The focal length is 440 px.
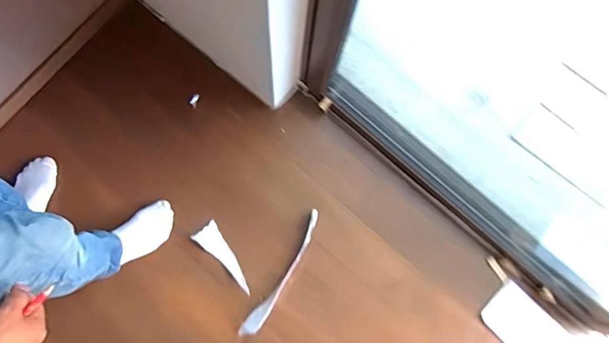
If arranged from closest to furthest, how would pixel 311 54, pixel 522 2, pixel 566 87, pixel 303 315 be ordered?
pixel 311 54, pixel 303 315, pixel 566 87, pixel 522 2

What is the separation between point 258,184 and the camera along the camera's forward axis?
3.852ft

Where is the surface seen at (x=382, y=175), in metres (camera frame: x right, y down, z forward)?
(0.209, 0.010, 1.186)

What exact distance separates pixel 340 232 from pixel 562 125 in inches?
26.87

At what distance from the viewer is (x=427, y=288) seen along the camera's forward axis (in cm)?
112.8

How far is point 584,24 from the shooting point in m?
1.275

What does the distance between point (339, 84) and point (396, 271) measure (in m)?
0.505

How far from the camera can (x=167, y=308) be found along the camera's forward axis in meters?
1.120

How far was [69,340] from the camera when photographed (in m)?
1.104

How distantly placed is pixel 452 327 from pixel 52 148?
1.109m

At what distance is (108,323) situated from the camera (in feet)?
3.660

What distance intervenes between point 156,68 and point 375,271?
0.790 meters

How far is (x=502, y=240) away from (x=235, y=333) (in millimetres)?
710

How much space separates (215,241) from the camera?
3.687 feet

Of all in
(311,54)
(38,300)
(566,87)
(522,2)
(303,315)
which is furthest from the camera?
(522,2)

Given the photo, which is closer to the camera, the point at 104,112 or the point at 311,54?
the point at 311,54

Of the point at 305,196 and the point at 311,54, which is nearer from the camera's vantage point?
the point at 311,54

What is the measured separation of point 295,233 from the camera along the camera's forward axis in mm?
1157

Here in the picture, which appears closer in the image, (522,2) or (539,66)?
(539,66)

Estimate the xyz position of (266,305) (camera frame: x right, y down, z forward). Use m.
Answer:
(-0.096, 0.338, 1.119)

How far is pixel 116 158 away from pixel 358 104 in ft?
2.121

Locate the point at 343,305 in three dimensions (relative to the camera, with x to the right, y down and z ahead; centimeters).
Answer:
(9.8, 33.3, 110.4)

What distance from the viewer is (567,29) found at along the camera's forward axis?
1.306 meters
